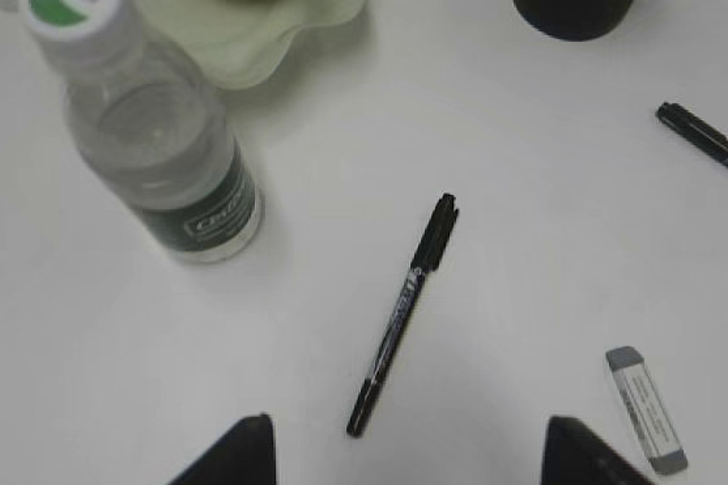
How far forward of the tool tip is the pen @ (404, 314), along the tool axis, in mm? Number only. 214
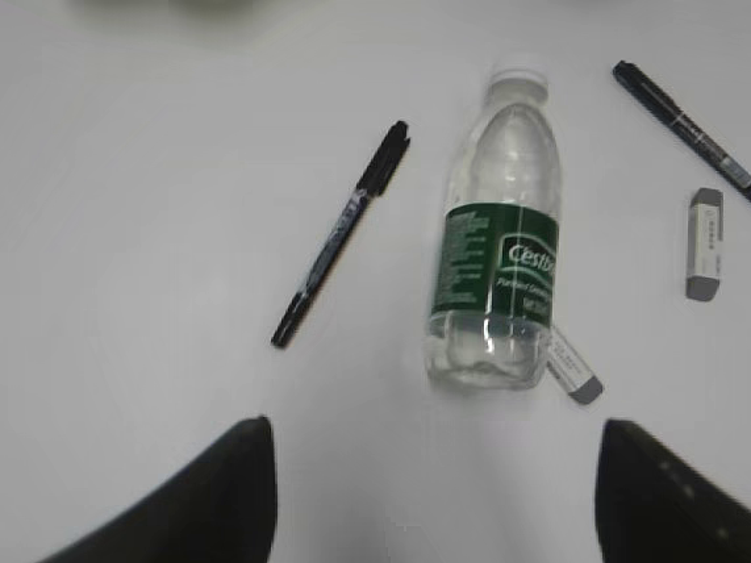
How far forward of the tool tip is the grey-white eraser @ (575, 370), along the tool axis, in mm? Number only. 206
